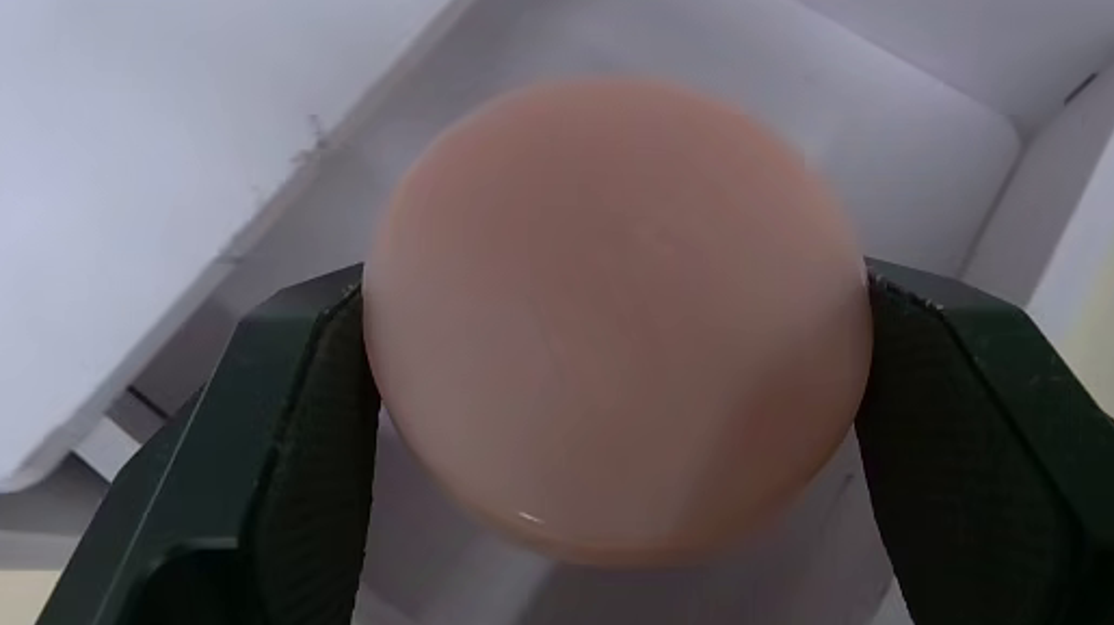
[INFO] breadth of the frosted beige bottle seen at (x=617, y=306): 4.9 cm
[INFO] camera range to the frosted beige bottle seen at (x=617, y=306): 8.1 cm
